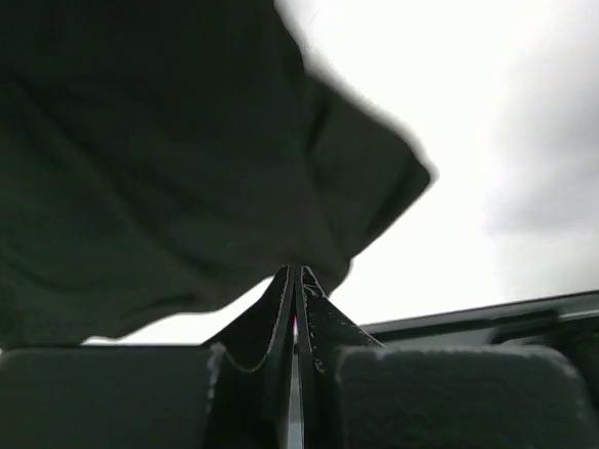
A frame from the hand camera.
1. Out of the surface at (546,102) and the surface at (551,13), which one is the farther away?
the surface at (546,102)
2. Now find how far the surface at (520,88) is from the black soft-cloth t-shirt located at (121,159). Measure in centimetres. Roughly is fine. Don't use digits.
twenty centimetres
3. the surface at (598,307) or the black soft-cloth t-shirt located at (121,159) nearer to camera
the black soft-cloth t-shirt located at (121,159)
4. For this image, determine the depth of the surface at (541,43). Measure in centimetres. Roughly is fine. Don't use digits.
nineteen centimetres
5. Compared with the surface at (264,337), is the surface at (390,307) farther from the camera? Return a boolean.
true
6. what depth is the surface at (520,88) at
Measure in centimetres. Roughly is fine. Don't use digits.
twenty-one centimetres
